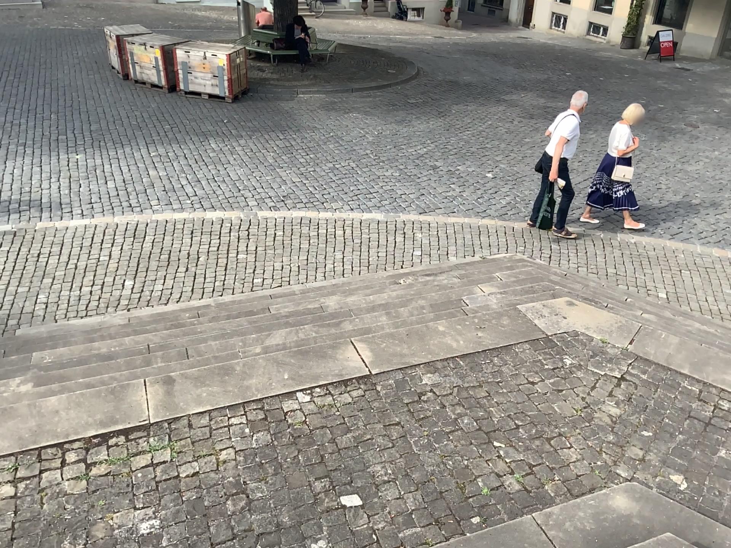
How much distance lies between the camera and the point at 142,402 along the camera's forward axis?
313cm

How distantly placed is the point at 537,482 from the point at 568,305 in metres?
1.67

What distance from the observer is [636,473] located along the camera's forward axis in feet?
9.23

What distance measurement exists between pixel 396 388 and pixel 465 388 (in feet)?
1.24

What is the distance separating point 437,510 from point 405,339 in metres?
1.31

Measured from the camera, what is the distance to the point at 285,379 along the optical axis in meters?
3.35

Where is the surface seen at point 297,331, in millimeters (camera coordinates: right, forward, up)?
(-443, 4297, -402)

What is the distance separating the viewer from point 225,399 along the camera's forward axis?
10.3ft

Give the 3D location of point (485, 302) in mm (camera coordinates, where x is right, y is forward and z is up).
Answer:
(925, 4445, -207)

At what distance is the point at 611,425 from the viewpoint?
10.2ft

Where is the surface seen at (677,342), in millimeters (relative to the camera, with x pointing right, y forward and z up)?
(1962, 3744, -421)

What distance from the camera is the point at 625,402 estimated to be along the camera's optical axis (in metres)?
3.26

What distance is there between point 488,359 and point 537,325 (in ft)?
1.76

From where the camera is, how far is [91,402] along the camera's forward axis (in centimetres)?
314

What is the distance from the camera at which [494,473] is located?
2805mm

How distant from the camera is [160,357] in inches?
158
